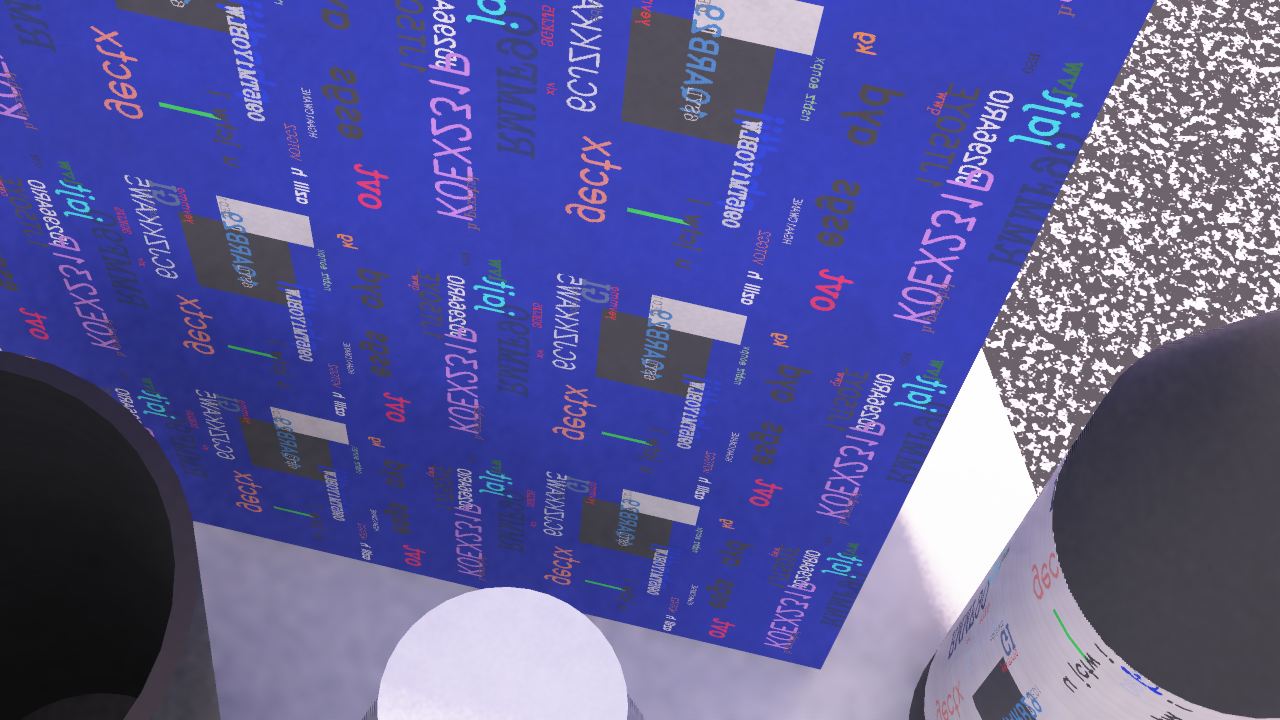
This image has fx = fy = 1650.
Looking at the spot at column 413, row 489 and the spot at column 315, row 27, the one further back is the spot at column 413, row 489.
From the lens, the spot at column 31, row 696 is about 12.4 inches away.
The depth of the spot at column 1272, row 505 is 8.1 inches.
Of the spot at column 901, row 586 and the spot at column 150, row 524, the one nearer the lens is the spot at column 150, row 524.
Looking through the camera, the spot at column 433, row 379 is about 10.6 inches away.
The spot at column 901, row 586 lies at a distance from the spot at column 150, row 524 of about 6.6 inches.
